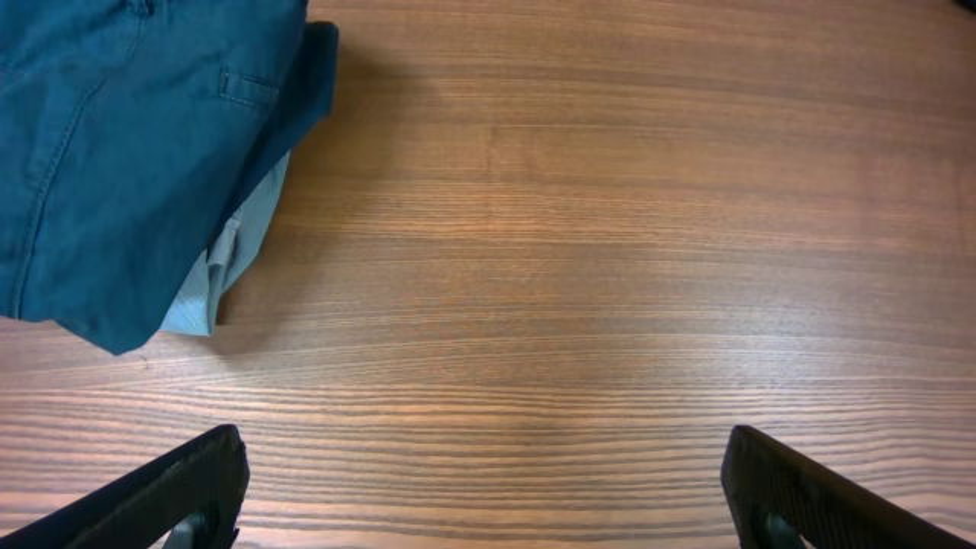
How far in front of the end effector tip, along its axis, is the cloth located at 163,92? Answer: 18.6 cm.
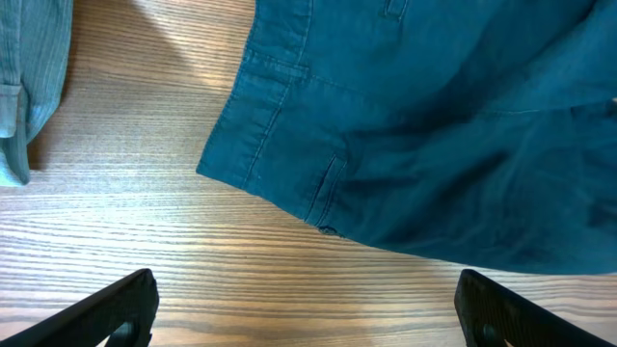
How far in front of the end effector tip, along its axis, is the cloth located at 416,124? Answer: 20.6 cm.
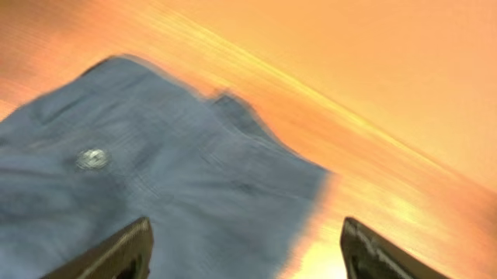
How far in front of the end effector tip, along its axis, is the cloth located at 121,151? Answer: 22.2 cm.
